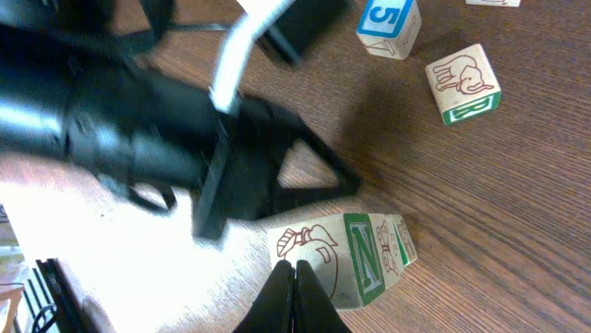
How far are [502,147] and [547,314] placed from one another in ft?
0.302

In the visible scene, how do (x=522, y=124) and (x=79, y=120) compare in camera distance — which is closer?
(x=79, y=120)

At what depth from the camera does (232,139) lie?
12.3 centimetres

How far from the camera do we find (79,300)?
381mm

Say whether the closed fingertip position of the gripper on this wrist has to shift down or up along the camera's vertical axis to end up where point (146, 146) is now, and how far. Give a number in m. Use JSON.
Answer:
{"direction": "up", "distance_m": 0.043}

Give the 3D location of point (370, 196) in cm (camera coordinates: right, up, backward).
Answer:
(5.5, -2.2, -21.3)

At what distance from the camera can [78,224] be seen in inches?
16.07

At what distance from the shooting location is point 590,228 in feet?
0.505

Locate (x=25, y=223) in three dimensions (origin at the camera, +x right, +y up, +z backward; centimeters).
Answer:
(-44.7, -9.7, -49.6)

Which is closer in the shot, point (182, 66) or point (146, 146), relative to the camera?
point (146, 146)

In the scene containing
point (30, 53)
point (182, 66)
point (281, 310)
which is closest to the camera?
point (281, 310)

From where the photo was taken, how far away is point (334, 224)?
10.2 cm

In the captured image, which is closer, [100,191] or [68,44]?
[68,44]

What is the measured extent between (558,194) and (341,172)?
118mm

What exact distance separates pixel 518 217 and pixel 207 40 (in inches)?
12.66

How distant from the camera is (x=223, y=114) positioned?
14.0cm

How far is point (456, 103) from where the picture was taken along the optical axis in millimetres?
166

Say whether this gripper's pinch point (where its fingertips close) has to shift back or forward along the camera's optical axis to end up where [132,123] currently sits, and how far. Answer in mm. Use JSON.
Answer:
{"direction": "forward", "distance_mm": 31}

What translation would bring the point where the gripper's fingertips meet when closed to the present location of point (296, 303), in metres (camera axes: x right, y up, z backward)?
(0.001, 0.001, 0.021)

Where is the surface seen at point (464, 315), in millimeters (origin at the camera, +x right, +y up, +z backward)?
(101, -89, -175)

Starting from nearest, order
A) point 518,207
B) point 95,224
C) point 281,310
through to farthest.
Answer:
1. point 281,310
2. point 518,207
3. point 95,224

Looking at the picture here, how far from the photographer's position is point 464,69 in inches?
6.58

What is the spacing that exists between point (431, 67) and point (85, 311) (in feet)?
1.511

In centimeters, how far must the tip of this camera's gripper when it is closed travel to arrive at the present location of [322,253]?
1.2

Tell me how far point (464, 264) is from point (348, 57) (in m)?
0.167

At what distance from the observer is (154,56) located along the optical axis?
373 mm

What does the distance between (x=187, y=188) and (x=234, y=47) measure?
68mm
